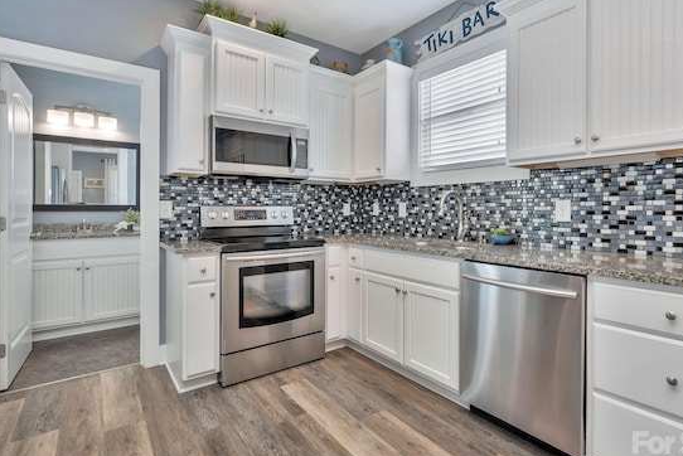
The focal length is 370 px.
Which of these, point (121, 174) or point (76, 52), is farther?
point (121, 174)

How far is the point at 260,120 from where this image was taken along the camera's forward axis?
2.78m

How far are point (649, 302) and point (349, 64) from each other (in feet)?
10.8

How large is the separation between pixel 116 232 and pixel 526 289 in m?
3.68

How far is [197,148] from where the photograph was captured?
2626 mm

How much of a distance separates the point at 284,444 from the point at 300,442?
0.26ft

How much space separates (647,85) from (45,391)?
146 inches

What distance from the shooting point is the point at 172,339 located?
2.58 meters

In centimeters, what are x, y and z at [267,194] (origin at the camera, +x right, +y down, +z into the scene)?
(-63, -28, 319)

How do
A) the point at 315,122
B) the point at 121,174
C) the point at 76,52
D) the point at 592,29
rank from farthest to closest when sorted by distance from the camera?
the point at 121,174 → the point at 315,122 → the point at 76,52 → the point at 592,29

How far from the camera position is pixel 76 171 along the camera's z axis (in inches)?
151

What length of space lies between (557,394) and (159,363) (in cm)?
262

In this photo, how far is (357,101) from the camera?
335 cm

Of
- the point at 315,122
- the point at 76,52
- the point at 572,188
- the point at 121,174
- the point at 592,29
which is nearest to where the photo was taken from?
the point at 592,29

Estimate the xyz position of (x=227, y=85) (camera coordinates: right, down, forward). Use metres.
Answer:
(-0.79, -1.00, 2.63)

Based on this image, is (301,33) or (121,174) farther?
(121,174)

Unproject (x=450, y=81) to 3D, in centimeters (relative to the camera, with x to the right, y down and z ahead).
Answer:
(85, -114, 283)

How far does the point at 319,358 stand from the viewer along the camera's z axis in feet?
9.10

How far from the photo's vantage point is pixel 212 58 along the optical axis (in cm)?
260

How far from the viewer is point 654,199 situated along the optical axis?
177 centimetres

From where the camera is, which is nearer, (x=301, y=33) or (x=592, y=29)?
(x=592, y=29)

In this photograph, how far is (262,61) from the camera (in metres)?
2.77

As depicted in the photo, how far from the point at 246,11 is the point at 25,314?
2868 millimetres
